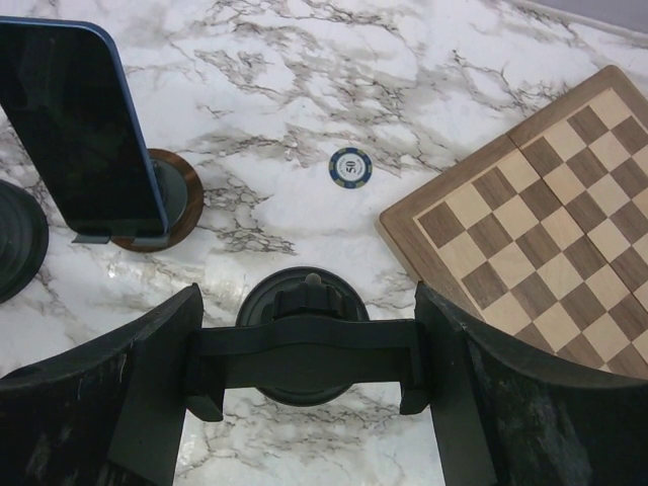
Query: Suppose the left side of the image were blacked out. Would the part of the round brown stand @ (183, 218) be hidden?
Result: Yes.
Query: Which side edge, right or left, would the round brown stand @ (183, 218) leave the frame through if it took the shortest horizontal path out?
Result: Left.
